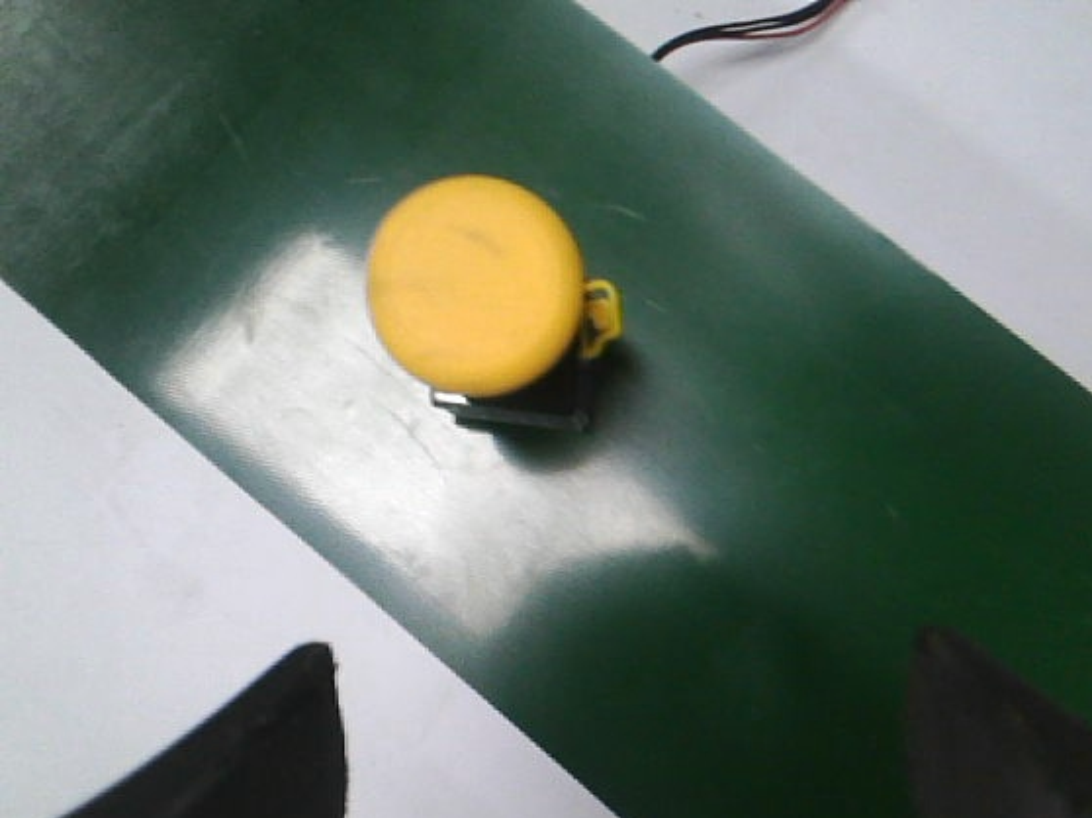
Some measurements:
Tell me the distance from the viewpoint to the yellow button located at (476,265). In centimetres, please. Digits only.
16.6

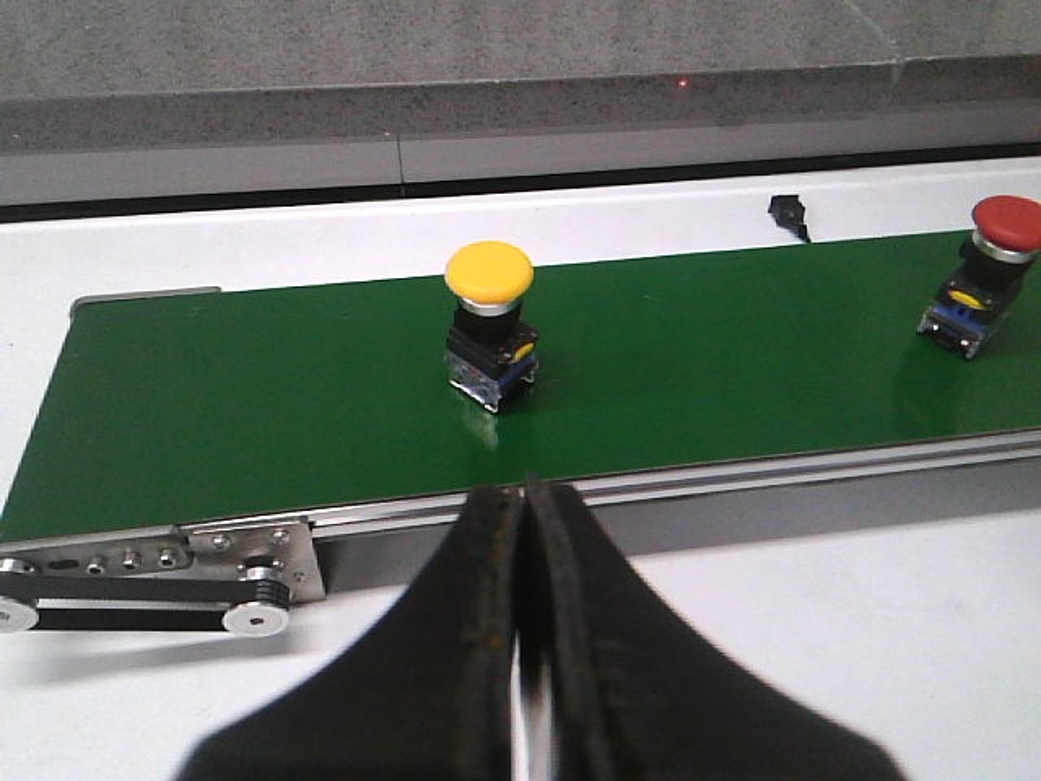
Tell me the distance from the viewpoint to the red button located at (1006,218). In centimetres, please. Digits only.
36.6

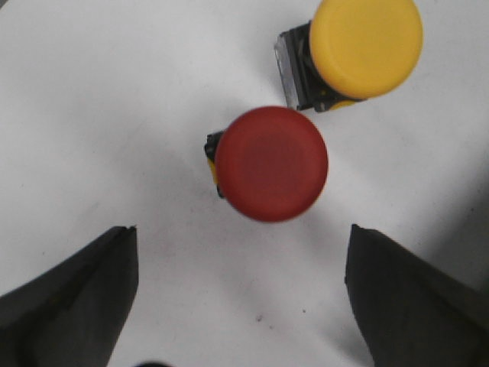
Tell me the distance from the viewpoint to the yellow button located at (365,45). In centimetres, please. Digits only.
12.4

